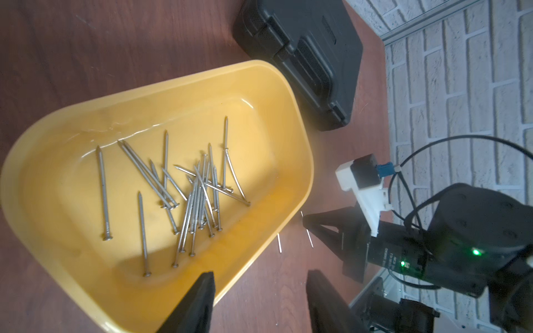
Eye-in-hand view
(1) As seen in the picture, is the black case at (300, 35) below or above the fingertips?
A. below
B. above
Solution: B. above
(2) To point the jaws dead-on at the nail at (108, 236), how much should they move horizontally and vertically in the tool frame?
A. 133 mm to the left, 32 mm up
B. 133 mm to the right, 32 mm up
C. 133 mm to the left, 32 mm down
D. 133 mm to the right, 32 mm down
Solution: C. 133 mm to the left, 32 mm down
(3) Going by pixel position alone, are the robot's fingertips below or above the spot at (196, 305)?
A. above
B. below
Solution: A. above
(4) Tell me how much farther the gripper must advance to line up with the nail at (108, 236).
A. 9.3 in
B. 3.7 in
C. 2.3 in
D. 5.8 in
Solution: C. 2.3 in
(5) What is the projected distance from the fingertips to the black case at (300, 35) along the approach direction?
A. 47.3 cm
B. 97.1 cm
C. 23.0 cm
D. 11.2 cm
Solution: C. 23.0 cm
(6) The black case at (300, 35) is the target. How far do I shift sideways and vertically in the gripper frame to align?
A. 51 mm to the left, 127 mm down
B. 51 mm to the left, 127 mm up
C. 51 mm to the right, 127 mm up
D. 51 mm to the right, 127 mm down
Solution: C. 51 mm to the right, 127 mm up
